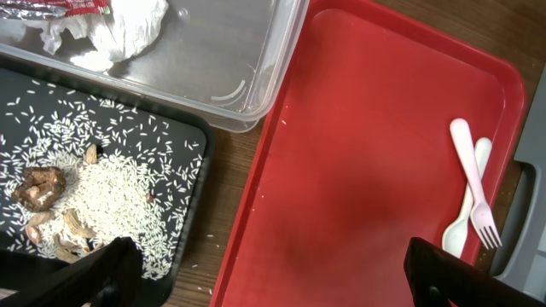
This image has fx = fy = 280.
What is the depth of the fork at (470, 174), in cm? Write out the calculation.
True span ≈ 16.2 cm
Edge pixels: (455, 120), (490, 247)
Apparent span = √((490 - 455)² + (247 - 120)²) = 132 px
Distance from the camera = focal length × true span / apparent span = 280 × 16.2 / 132 = 34.4 cm
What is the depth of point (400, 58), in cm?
31.7
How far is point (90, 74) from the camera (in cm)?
23.2
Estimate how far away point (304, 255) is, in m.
0.313
